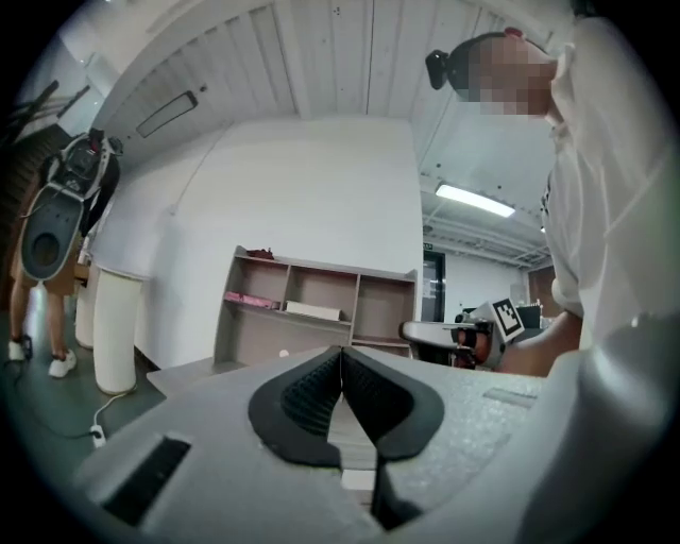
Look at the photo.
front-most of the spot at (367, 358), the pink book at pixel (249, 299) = The spot at (367, 358)
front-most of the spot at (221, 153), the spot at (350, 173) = The spot at (350, 173)
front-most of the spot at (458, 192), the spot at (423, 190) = The spot at (458, 192)
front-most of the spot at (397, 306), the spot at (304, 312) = The spot at (304, 312)
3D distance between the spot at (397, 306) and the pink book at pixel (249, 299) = 69.0 cm
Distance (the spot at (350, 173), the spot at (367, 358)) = 113.9 cm
